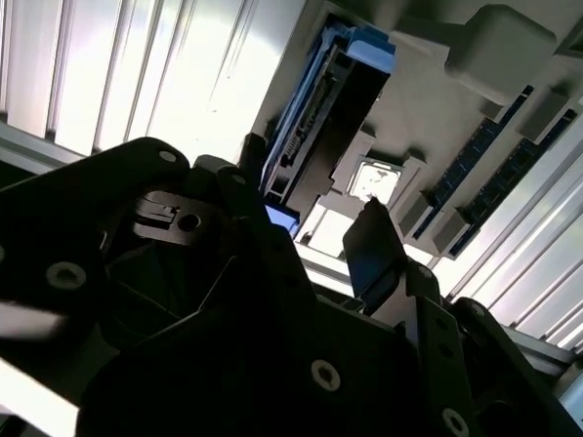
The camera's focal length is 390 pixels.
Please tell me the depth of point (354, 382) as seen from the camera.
The scene depth at point (354, 382) is 69 millimeters.
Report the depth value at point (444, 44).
The z-distance from the camera to point (444, 44) is 163 millimeters.
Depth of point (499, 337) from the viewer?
Looking through the camera, point (499, 337) is about 109 millimeters away.
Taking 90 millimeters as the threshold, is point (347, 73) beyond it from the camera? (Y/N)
Y.
